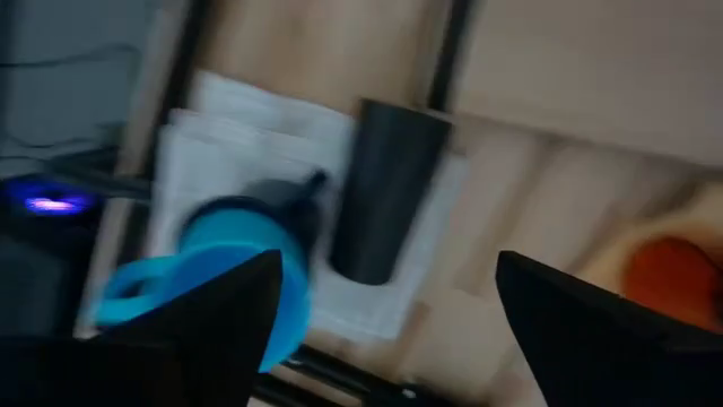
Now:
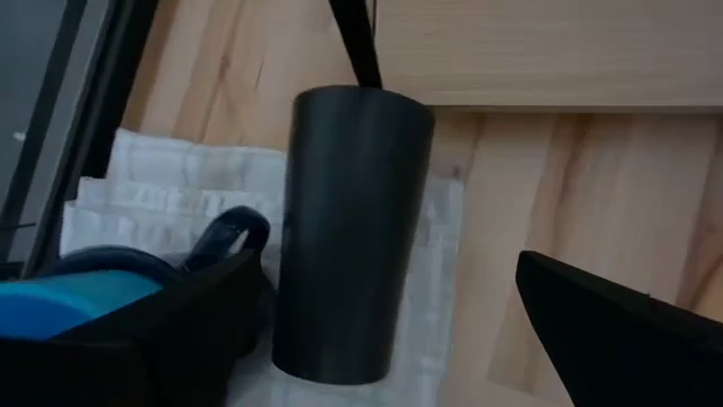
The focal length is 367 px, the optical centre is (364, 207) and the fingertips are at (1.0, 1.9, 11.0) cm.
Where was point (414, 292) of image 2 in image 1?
[416, 229]
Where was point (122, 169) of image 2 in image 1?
[213, 106]
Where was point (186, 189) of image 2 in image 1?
[266, 132]
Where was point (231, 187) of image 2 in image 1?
[296, 133]
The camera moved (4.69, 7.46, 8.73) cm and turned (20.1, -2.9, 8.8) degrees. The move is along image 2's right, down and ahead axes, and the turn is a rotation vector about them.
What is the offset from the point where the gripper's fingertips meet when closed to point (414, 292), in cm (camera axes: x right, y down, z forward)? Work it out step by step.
Same point in image 1: (416, 229)
Lens distortion: small
Without the rotation = (416, 229) rotated by (-20.1, 2.9, -8.8) degrees = (454, 356)
Shift in y = 356 - 292 = 64 px
Pixels from centre = 356 - 207 = 149 px
Depth = (focal length * move down - pixels from centre * move ahead) / shift = (367 * 7.46 - 149 * 8.73) / 64 = (2737.82 - 1300.77) / 64 = 1437.05 / 64 = 22.5 cm
Right of the camera = (x - centre x) * depth / focal length = (414 - 364) * 22.5 / 367 = 3.1 cm
Down from the camera = (y - centre y) * depth / focal length = (292 - 207) * 22.5 / 367 = 5.2 cm
Offset = (right, down, depth) - fingertips = (3.1, 5.2, 22.5) - (1.0, 1.9, 11.0) = (2.1, 3.3, 11.5) cm
Would closing now pinch that exact spot? no
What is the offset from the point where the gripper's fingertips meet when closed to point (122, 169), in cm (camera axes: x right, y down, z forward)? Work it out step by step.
Same point in image 1: (213, 106)
Lens distortion: small
Without the rotation = (213, 106) rotated by (-20.1, 2.9, -8.8) degrees = (234, 259)
Shift in x = 234 - 122 = 112 px
Pixels from centre = 234 - 364 = -130 px
Depth = (focal length * move right - pixels from centre * move ahead) / shift = (367 * 4.69 - (-130) * 8.73) / 112 = (1721.23 - (-1134.9)) / 112 = 2856.13 / 112 = 25.5 cm
Right of the camera ≈ -17.0 cm
Down from the camera ≈ -2.7 cm
Offset = (right, down, depth) - fingertips = (-17.0, -2.7, 25.5) - (1.0, 1.9, 11.0) = (-18.0, -4.6, 14.5) cm
Would closing now pinch that exact spot? no
